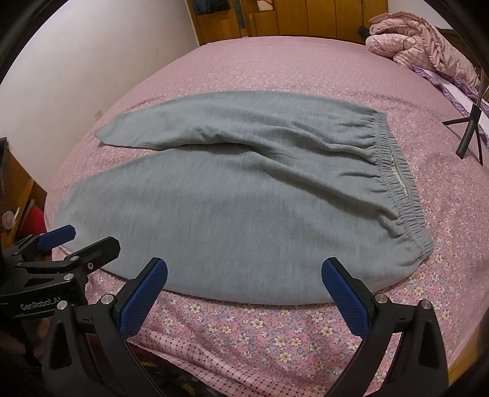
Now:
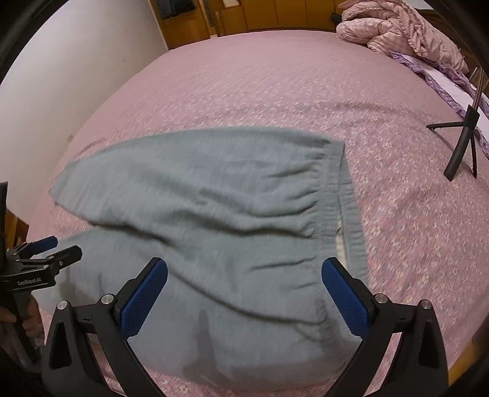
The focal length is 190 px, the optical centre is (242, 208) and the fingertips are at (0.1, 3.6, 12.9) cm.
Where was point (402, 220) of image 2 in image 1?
[430, 168]
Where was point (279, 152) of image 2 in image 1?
[342, 113]
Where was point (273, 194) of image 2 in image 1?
[346, 134]
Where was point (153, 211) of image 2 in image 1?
[252, 128]
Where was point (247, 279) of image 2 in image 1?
[338, 181]
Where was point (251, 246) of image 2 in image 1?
[337, 161]
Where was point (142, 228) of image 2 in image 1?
[241, 139]
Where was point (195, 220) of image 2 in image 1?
[292, 138]
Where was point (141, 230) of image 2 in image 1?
[239, 141]
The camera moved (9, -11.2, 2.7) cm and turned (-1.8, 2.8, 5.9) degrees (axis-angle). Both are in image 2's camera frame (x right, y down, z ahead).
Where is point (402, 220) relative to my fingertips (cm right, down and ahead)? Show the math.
In image 1: (430, 168)
Lens distortion: too large to triangulate
Depth by eye: about 16.1 cm
Right of the camera: about 18.5 cm
Down from the camera: about 1.4 cm
From the fingertips = (right, down, depth) - fingertips = (18.5, 1.4, 16.1) - (0.1, 3.6, 12.9) = (18.4, -2.2, 3.2) cm
Between the fingers? no
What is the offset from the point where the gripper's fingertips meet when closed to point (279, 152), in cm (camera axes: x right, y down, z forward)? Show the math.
In image 1: (342, 113)
Lens distortion: too large to triangulate
Depth by eye: about 22.8 cm
Right of the camera: about 4.6 cm
Down from the camera: about -7.0 cm
From the fingertips = (right, down, depth) - fingertips = (4.6, -7.0, 22.8) - (0.1, 3.6, 12.9) = (4.5, -10.6, 9.9) cm
Between the fingers? no
